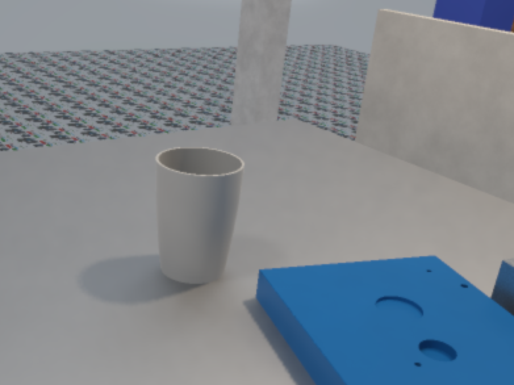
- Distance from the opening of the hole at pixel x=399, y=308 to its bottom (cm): 0.3
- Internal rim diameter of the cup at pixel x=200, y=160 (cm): 6.3
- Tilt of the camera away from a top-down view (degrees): 69
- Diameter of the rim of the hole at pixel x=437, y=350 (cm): 2.4
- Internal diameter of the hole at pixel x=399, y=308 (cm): 3.3
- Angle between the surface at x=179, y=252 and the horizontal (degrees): 83
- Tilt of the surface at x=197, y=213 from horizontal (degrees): 87
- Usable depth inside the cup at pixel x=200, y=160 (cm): 9.0
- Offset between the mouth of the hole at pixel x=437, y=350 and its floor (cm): 0.6
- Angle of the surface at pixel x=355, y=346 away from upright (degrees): 90
